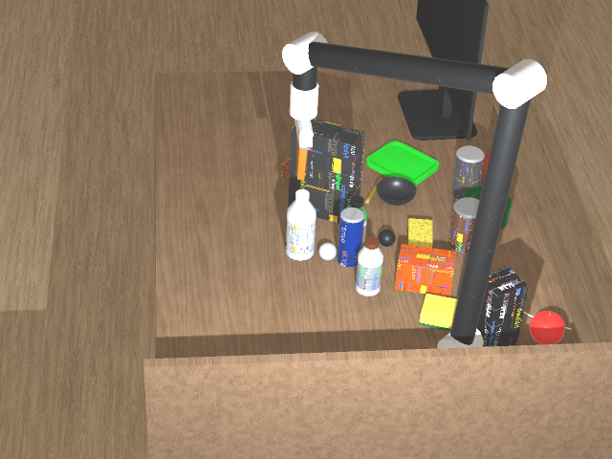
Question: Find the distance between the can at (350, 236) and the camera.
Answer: About 9.4 feet

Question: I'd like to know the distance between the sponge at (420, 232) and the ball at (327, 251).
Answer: About 0.7 feet

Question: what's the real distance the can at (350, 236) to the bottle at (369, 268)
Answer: About 0.3 feet

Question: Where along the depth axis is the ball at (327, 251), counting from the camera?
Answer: About 9.5 feet

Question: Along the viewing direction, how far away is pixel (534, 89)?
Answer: About 7.1 feet

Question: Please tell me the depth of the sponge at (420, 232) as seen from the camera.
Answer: About 9.8 feet

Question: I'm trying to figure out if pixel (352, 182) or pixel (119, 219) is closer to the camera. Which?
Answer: Pixel (352, 182)

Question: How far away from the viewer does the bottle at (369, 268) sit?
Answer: About 9.2 feet

